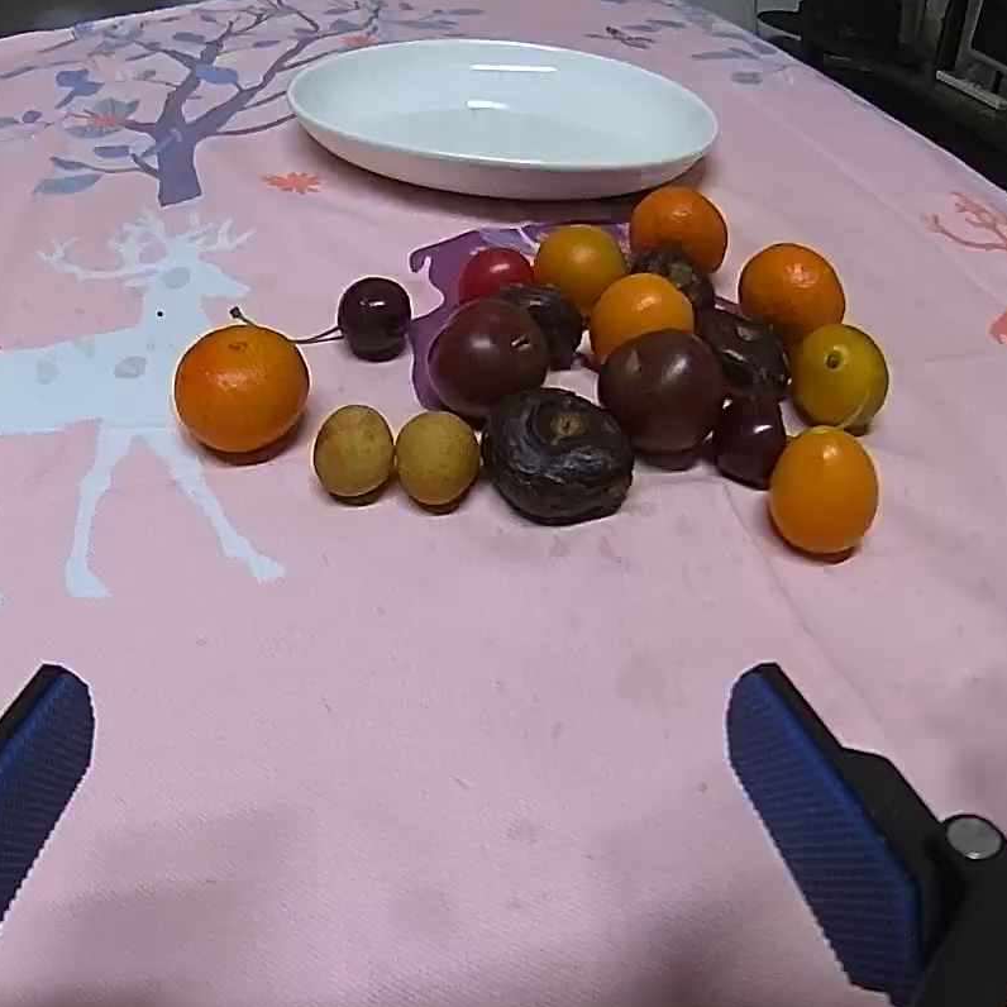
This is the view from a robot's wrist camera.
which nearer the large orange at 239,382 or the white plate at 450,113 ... the large orange
